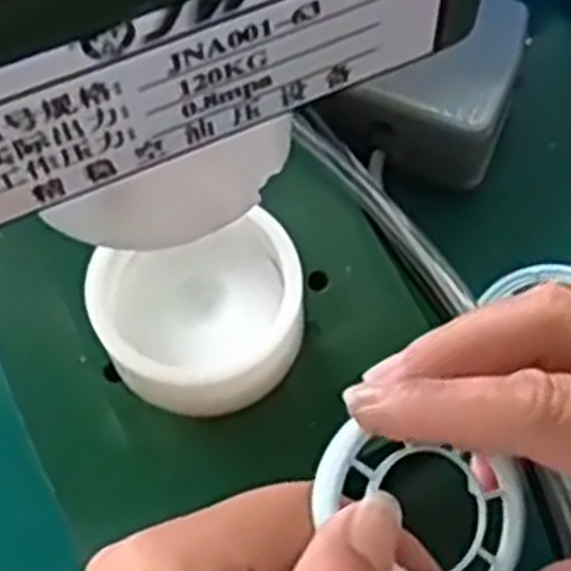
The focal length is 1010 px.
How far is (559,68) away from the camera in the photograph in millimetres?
424

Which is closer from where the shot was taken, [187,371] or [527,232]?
[187,371]

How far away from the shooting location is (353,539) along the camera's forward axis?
0.219 meters

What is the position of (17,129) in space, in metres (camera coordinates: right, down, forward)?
(-0.033, -0.019, 0.130)

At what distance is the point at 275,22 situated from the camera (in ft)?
0.442

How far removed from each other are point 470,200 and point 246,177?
0.636 ft

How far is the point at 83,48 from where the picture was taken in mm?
123

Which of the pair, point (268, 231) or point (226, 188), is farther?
point (268, 231)

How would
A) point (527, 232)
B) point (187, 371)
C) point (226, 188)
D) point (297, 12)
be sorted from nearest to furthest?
point (297, 12)
point (226, 188)
point (187, 371)
point (527, 232)

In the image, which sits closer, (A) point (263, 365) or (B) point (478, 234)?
(A) point (263, 365)

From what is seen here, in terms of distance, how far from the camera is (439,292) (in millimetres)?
325

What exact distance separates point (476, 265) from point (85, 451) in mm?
159

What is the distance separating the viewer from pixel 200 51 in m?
0.133

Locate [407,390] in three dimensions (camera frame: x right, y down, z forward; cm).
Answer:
(2.8, 2.4, 22.9)

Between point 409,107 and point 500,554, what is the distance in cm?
17.8

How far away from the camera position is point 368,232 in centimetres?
33.1

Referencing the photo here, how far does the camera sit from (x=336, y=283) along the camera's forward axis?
0.325 metres

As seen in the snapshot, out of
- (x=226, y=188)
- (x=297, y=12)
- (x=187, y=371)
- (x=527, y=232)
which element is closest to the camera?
(x=297, y=12)

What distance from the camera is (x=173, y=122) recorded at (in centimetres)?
14.2

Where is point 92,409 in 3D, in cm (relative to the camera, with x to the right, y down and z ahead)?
(-5.7, 3.7, 30.8)

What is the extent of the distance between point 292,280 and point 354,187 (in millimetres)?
54

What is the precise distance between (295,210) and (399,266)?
0.039 m
